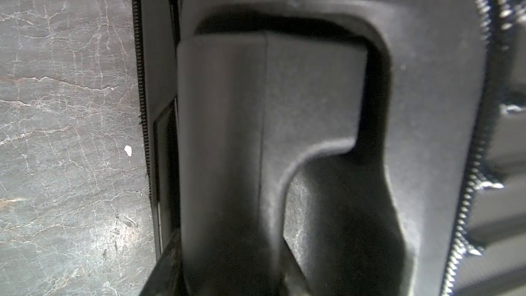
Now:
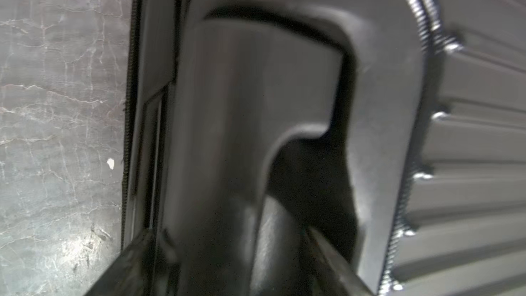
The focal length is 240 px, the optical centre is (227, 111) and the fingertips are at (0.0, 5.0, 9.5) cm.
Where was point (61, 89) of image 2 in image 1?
[72, 79]
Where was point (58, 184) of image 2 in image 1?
[79, 173]
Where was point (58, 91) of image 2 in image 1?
[69, 81]
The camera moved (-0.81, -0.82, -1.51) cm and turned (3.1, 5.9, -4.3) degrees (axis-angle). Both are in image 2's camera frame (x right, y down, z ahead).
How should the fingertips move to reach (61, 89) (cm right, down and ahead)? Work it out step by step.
In image 1: (72, 79)
Lens distortion: small
Corrected for the turn = (72, 79) rotated by (-3.1, -5.9, 4.3) degrees = (38, 77)
Shift in x = 38 - 61 = -23 px
Pixels from centre = 38 - 227 = -189 px
Depth = (focal length × move right - pixels from centre × move ahead) / shift = (240 × (-0.81) - (-189) × (-1.51)) / (-23) = (-194.4 - 285.39) / (-23) = -479.79 / (-23) = 20.9 cm
Right of the camera = (x - centre x) × depth / focal length = (61 - 227) × 20.9 / 240 = -14.5 cm
Down from the camera = (y - centre y) × depth / focal length = (89 - 111) × 20.9 / 240 = -1.9 cm
Offset = (right, down, depth) - fingertips = (-14.5, -1.9, 20.9) - (0.0, 5.0, 9.5) = (-14.5, -6.9, 11.4) cm
Between the fingers? no
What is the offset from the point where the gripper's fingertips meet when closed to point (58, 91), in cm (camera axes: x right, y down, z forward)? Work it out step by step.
In image 1: (69, 81)
Lens distortion: small
Corrected for the turn = (69, 81) rotated by (-3.1, -5.9, 4.3) degrees = (35, 79)
Shift in x = 35 - 58 = -23 px
Pixels from centre = 35 - 227 = -192 px
Depth = (focal length × move right - pixels from centre × move ahead) / shift = (240 × (-0.81) - (-192) × (-1.51)) / (-23) = (-194.4 - 289.92) / (-23) = -484.32 / (-23) = 21.1 cm
Right of the camera ≈ -14.9 cm
Down from the camera ≈ -1.6 cm
Offset = (right, down, depth) - fingertips = (-14.9, -1.6, 21.1) - (0.0, 5.0, 9.5) = (-14.9, -6.6, 11.6) cm
Between the fingers? no
